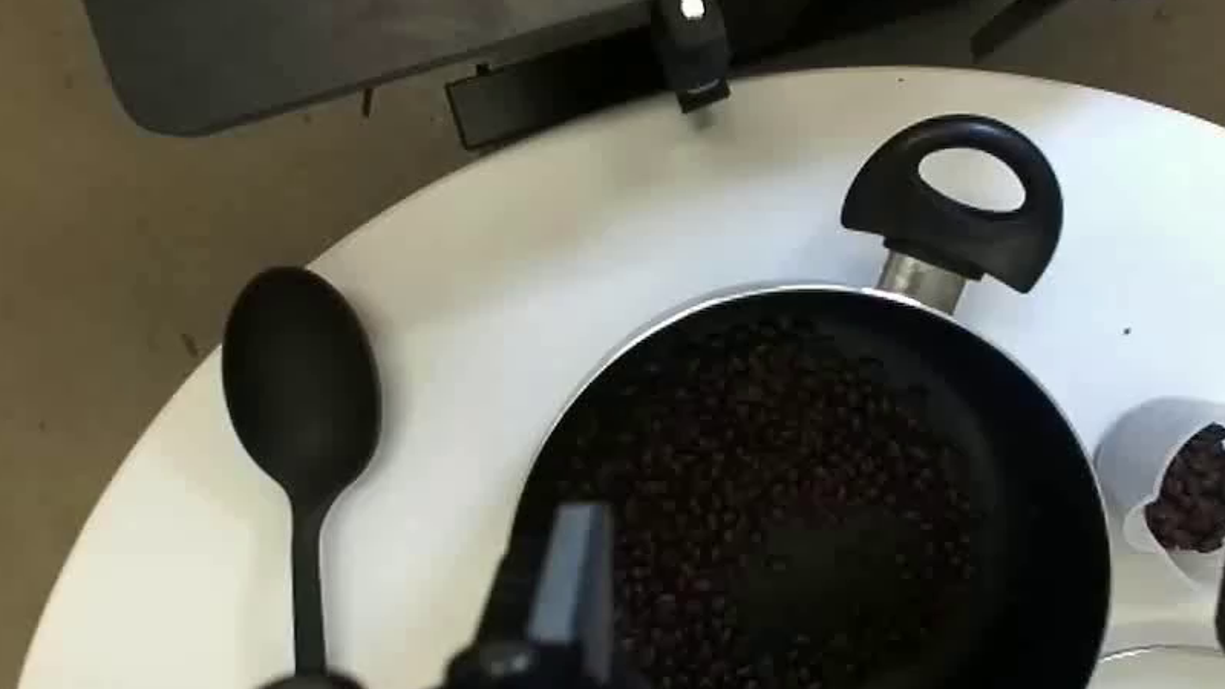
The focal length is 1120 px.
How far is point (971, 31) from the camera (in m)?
1.353
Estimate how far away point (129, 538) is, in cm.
57.0
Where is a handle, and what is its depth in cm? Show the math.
Position in the image: (962, 238)
Edges: (865, 161), (1060, 226)
Apparent size = sqrt((1060 - 865)^2 + (226 - 161)^2) = 206 px
True size ≈ 8.0 cm
Depth = focal length * true size / apparent size = 1120 * 8.0 / 206 = 43.5 cm
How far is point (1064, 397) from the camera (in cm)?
55.5
